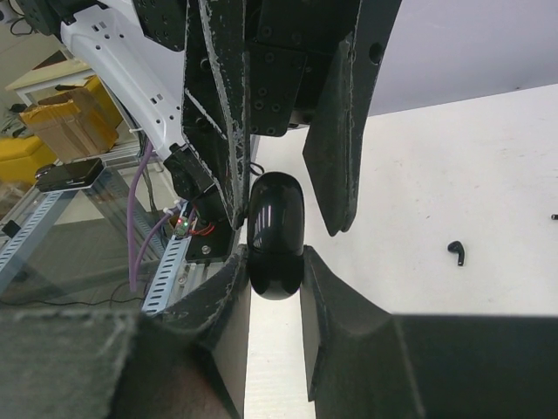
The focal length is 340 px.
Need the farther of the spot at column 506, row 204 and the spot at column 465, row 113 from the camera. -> the spot at column 465, row 113
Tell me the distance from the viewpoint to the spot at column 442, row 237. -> 42.9 cm
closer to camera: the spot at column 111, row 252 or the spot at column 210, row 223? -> the spot at column 210, row 223
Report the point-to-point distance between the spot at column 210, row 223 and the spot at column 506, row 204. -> 42.3 cm
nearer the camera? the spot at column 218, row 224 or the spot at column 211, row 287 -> the spot at column 211, row 287
